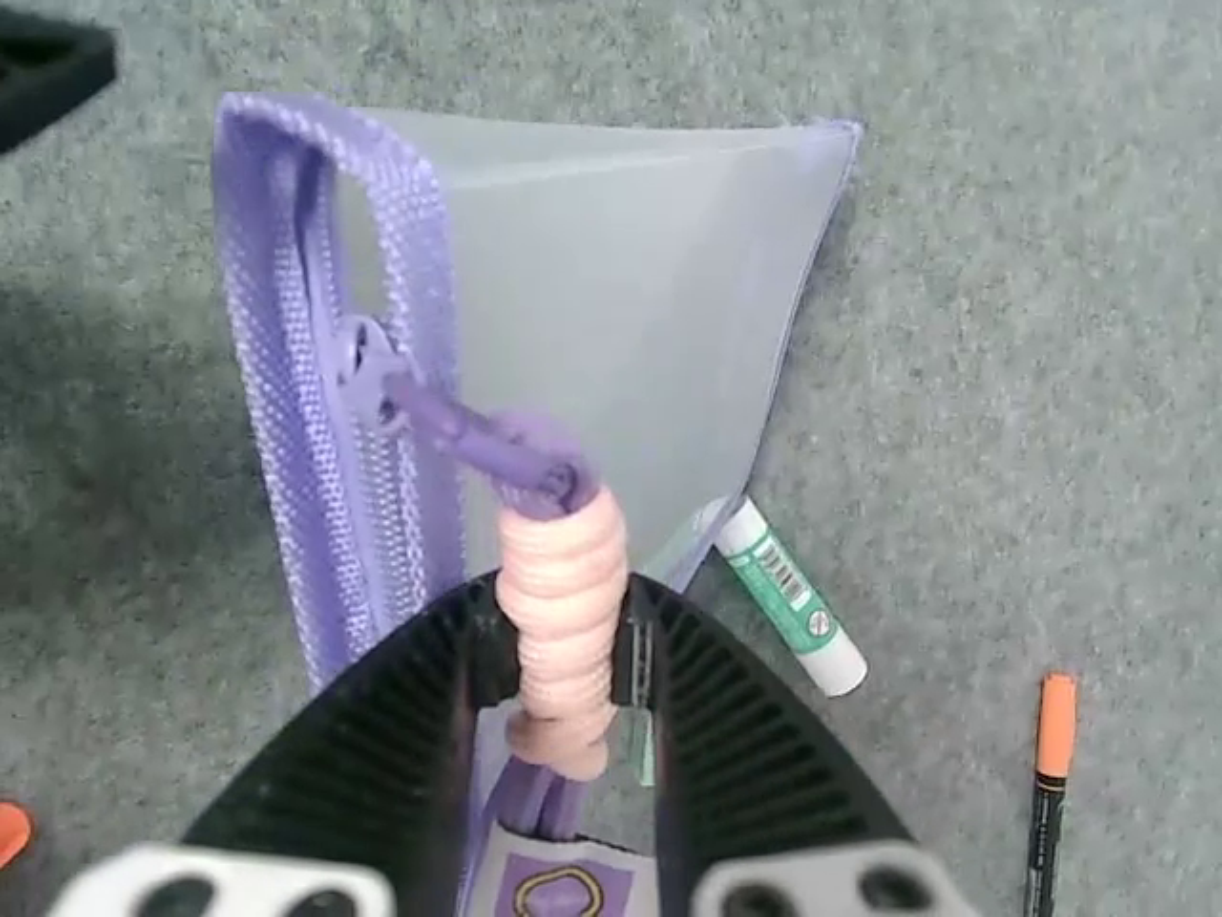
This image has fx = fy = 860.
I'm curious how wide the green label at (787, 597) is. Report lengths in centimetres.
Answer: 1.9 centimetres.
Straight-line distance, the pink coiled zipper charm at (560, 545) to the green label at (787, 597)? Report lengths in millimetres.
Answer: 219 millimetres.
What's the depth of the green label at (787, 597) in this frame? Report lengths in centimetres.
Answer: 31.8 centimetres.
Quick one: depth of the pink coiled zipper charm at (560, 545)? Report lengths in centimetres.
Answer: 11.6 centimetres.
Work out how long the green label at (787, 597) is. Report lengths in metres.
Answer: 0.046 metres.
